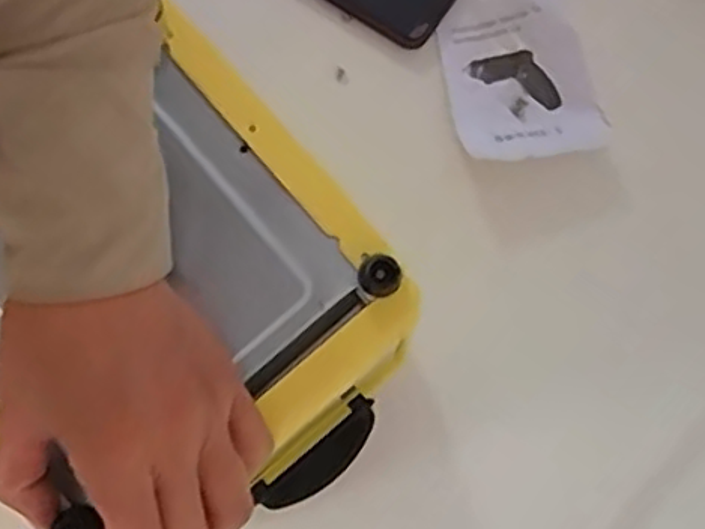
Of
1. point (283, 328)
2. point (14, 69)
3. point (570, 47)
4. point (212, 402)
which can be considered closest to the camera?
point (14, 69)

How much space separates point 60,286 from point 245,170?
0.105 meters

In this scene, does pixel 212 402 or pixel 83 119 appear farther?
pixel 212 402

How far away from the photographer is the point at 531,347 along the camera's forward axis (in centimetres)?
57.5

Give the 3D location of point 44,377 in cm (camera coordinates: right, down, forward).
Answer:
(-11.4, 4.2, 31.9)

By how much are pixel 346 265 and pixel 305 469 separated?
0.540 ft

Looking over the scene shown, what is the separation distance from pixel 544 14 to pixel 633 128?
0.099 m

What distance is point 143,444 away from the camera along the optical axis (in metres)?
0.312

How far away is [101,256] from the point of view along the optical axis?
1.032 ft

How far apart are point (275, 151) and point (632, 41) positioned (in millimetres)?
311

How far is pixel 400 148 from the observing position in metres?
0.566

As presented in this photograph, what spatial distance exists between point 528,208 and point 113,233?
0.313 metres

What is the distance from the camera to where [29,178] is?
12.09 inches

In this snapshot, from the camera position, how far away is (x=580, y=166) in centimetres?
53.5

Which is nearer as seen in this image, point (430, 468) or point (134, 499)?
point (134, 499)

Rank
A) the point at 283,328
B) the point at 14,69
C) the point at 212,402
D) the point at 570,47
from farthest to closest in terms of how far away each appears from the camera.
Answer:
the point at 570,47, the point at 283,328, the point at 212,402, the point at 14,69

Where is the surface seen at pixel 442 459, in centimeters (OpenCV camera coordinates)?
(5.7, 12.3, 54.5)

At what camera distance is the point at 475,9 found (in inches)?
22.41

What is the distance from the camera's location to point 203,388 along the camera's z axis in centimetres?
33.9

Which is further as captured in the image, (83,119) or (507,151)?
(507,151)

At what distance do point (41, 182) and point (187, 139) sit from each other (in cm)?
9.5

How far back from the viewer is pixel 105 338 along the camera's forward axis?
322 millimetres

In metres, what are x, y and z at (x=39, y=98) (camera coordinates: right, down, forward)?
(-0.111, -0.059, 0.302)
